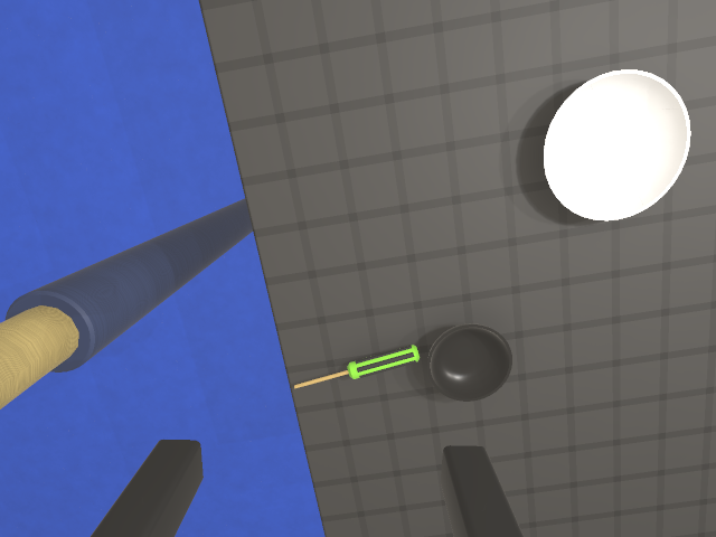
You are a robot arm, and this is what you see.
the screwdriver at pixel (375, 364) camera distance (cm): 44
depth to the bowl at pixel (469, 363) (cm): 46
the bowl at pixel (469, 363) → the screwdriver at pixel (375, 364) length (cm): 10
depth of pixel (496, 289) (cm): 44
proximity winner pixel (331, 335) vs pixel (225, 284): pixel (331, 335)
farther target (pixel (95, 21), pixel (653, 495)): pixel (95, 21)
